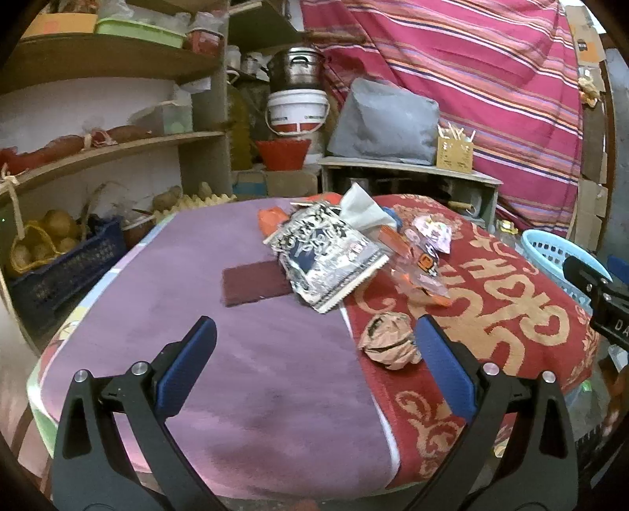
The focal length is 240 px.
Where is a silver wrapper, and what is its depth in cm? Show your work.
Location: (326, 260)
Edge pixels: (291, 286), (350, 226)
Size in the image = sqrt((350 - 291)^2 + (286 - 226)^2) = 84 px
True size: about 8.8 cm
Distance from the camera = focal length * true size / size in the image = 240 * 8.8 / 84 = 25.1 cm
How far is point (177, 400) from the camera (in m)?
0.064
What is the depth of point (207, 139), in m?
0.826
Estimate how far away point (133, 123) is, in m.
0.557
